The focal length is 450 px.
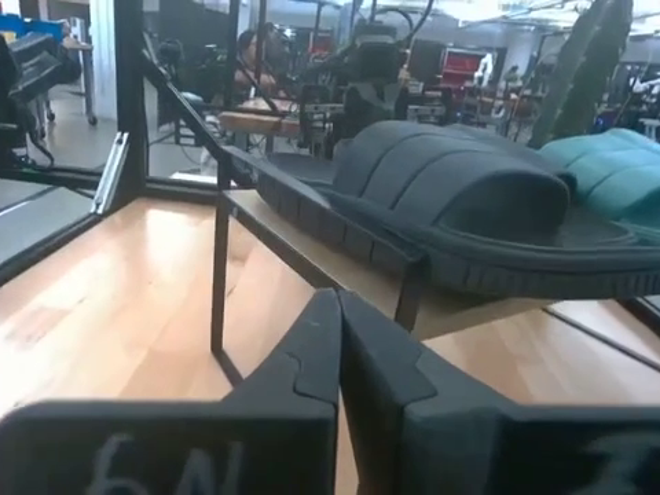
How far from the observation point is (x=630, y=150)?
1.121ft

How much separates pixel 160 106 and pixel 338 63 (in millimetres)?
346

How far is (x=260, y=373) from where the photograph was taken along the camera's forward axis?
65 millimetres

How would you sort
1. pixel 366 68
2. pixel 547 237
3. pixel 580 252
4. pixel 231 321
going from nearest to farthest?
pixel 580 252 < pixel 547 237 < pixel 231 321 < pixel 366 68

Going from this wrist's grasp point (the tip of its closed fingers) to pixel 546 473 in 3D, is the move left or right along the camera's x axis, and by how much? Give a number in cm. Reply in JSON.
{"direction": "right", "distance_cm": 1.7}

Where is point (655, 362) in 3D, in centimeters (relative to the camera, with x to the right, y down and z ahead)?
(32.6, 11.6, 47.9)

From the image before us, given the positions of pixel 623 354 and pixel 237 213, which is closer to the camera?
pixel 237 213

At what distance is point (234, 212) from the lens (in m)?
0.313

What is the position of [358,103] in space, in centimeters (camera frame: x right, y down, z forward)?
(3.2, -17.1, 53.3)

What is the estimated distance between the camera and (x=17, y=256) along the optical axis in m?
0.488

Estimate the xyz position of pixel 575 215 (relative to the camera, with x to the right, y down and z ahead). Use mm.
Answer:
(146, -19, 280)

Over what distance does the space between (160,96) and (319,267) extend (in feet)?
2.012

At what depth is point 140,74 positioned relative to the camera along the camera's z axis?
67.8cm

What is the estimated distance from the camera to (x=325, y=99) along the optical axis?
0.551m

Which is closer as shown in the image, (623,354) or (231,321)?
(231,321)

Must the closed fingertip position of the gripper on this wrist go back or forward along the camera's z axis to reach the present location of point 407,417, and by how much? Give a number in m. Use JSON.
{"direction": "back", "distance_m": 0.052}

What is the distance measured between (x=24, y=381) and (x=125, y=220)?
0.367 meters

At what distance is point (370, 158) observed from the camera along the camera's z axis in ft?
0.703

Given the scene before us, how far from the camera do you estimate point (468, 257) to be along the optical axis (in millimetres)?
172

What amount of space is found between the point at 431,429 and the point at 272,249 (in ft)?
0.735

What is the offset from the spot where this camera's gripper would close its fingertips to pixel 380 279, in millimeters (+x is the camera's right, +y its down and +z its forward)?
(23, -3, 105)

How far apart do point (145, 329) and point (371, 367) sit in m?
0.380

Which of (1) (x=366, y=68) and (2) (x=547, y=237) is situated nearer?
(2) (x=547, y=237)

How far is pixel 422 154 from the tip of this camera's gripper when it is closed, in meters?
0.117

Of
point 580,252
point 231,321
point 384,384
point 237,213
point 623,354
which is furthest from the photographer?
point 623,354

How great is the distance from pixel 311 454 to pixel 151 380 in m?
0.348

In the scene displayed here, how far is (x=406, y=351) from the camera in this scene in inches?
2.97
